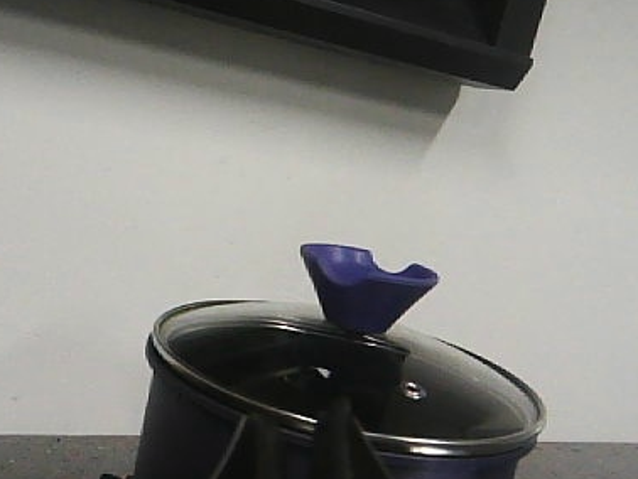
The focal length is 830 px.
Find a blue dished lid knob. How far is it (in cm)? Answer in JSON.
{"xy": [362, 296], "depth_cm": 34.4}
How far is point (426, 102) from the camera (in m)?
0.652
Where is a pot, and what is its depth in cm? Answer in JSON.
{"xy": [399, 382], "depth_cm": 35.2}
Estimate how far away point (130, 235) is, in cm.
57.5
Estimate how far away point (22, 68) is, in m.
0.522
